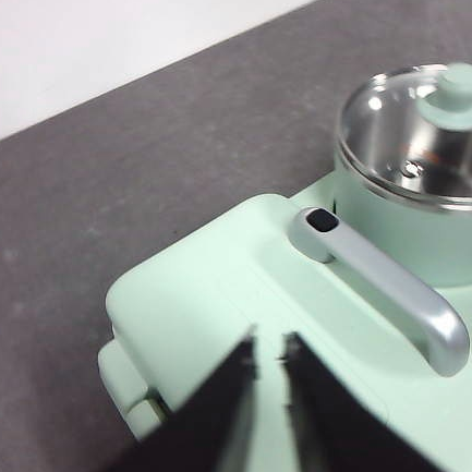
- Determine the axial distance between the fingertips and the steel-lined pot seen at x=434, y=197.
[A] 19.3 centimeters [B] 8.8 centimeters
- A
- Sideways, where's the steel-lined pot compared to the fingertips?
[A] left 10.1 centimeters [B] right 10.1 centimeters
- B
